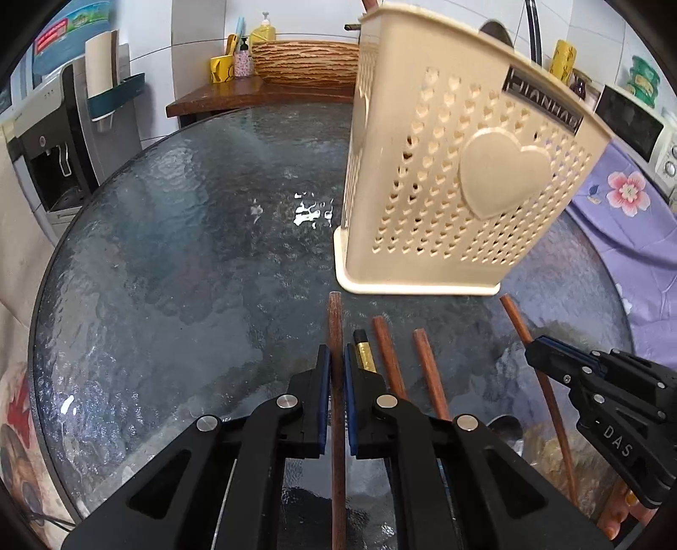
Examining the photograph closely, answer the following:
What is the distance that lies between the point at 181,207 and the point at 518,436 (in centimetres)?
30.9

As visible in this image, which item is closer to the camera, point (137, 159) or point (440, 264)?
point (440, 264)

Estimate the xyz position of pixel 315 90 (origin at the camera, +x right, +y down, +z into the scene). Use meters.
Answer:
(-0.058, -0.483, 0.513)

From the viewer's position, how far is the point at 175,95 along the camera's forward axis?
0.480 meters

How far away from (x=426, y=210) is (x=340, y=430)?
114mm

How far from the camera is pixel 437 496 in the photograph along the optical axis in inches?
1.57

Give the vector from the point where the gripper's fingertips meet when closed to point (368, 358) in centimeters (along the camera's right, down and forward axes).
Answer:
(1.6, 0.5, 0.3)

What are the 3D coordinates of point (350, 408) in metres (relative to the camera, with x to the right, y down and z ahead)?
(0.004, 0.040, 0.077)

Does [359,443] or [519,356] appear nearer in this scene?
[359,443]

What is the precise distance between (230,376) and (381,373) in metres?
0.082

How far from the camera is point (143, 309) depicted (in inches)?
5.48

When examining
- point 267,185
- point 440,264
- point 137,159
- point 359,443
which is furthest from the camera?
point 137,159

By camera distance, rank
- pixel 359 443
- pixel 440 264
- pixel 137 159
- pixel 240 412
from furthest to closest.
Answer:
1. pixel 137 159
2. pixel 440 264
3. pixel 240 412
4. pixel 359 443

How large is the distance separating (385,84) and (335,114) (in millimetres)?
411

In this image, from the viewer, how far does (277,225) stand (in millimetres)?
199

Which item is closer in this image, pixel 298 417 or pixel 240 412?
pixel 298 417

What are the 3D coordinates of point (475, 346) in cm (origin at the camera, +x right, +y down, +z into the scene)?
(9.3, 4.2, 15.4)

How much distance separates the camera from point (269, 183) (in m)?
0.234

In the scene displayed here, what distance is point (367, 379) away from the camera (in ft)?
0.294

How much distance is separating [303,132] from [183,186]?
193 millimetres

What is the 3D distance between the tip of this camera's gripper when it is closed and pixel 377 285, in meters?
0.054

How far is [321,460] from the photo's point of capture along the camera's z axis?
106 millimetres

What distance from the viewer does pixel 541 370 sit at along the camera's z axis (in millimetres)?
115

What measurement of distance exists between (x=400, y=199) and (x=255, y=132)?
31.5cm

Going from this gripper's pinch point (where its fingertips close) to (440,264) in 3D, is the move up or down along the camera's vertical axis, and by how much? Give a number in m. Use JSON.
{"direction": "up", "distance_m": 0.047}

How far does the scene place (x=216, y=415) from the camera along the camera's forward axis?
0.112m

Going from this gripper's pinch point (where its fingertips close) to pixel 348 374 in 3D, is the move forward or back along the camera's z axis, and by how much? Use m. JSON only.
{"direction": "back", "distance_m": 0.036}
